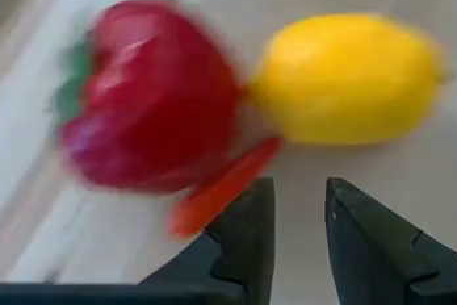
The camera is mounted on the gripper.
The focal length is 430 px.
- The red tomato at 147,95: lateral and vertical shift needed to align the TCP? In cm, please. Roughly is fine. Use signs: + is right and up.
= [-4, 2]
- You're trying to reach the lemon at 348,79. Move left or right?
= right
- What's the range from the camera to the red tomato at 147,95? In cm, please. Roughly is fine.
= 12
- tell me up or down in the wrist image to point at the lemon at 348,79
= up
